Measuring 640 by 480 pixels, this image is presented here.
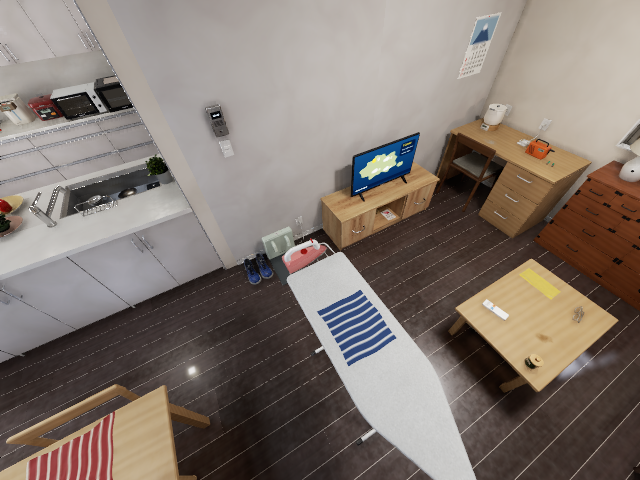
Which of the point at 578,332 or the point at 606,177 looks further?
the point at 606,177

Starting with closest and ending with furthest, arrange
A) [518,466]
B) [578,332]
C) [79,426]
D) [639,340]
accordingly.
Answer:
1. [518,466]
2. [578,332]
3. [79,426]
4. [639,340]

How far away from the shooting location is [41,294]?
1.846 meters

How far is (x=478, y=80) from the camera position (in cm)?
261.6

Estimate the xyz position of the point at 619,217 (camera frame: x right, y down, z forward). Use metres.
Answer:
(2.316, -0.174, 2.000)

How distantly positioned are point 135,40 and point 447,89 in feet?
8.200

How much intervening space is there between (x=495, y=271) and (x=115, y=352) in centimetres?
340.3

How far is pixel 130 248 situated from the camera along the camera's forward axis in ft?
6.402

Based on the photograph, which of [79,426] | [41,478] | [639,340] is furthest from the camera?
[639,340]

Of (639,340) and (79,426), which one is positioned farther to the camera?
(639,340)

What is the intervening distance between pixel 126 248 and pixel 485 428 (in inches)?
109.71

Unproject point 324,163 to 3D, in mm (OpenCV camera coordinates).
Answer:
(41, -691, 2337)

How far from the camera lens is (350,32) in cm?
171.9

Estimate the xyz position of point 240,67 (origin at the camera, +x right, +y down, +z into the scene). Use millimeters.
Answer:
(-475, -1030, 1544)

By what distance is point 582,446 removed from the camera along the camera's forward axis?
62.83 inches

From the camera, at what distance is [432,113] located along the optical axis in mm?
2600

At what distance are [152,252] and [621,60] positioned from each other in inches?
152.56

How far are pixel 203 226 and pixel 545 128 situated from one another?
10.854 feet

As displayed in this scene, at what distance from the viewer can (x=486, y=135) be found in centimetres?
267.2

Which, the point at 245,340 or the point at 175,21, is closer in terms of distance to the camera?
the point at 175,21

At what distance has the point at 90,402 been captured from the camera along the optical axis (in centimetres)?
121.7

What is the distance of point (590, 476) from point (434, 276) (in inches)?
58.19

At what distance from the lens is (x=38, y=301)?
1869 millimetres
